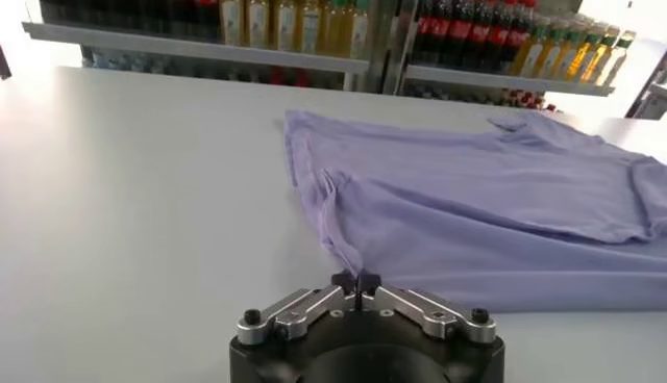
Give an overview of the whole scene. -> A gripper with metal fingers is at the edge of a piece of light purple fabric, which looks like a garment, on a pale tabletop. Behind the table are shelves lined with bottled drinks, some dark with red labels and others yellow or amber.
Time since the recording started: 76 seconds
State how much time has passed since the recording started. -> 76 seconds
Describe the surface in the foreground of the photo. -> It is a smooth, plain white or light grey surface, like a tabletop.
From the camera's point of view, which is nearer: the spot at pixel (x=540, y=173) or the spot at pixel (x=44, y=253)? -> The spot at pixel (x=44, y=253)
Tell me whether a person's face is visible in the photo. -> No, there is no face visible in the photo.
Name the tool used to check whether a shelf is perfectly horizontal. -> A spirit level
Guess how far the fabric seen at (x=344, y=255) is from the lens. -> Approximately 0.262 meters
